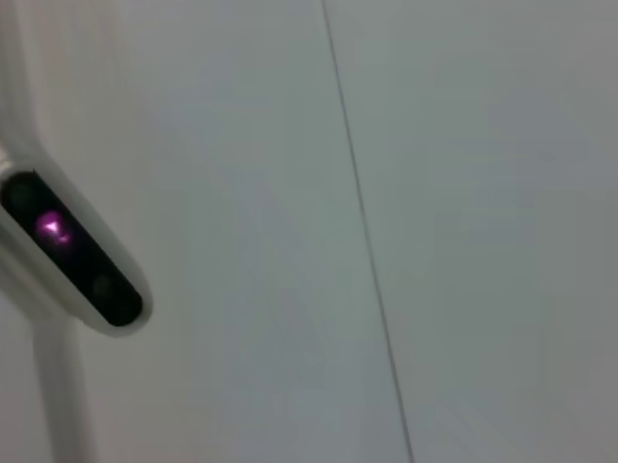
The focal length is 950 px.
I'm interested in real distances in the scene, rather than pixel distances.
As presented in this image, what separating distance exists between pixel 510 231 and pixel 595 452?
5.14 inches

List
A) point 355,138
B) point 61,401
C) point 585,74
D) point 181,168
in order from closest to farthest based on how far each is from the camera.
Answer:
point 585,74, point 355,138, point 181,168, point 61,401

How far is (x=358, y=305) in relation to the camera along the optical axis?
0.67m

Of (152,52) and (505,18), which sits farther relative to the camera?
(152,52)

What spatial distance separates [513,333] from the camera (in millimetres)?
547

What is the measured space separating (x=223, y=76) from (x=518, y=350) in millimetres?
367

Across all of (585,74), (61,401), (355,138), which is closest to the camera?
(585,74)

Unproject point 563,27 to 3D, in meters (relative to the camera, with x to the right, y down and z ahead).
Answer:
(0.132, -0.105, 0.493)

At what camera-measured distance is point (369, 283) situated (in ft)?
2.16

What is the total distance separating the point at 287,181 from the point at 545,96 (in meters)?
0.27

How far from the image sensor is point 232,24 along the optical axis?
0.77 meters

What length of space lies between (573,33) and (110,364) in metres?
0.74

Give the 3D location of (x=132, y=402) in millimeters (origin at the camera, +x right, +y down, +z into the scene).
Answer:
(-193, 187, 1042)

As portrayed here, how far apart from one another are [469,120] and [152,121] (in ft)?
1.41

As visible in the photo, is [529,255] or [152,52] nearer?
[529,255]

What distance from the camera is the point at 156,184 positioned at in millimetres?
923

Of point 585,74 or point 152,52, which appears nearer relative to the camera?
point 585,74

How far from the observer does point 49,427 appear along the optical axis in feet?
4.14

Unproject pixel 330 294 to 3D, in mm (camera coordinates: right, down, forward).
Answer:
(16, 46, 699)

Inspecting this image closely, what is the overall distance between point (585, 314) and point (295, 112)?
29.3 centimetres

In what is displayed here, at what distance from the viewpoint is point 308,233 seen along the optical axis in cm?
71.5

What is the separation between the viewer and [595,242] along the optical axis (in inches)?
19.27

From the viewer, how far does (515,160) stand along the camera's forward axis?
53.1 cm
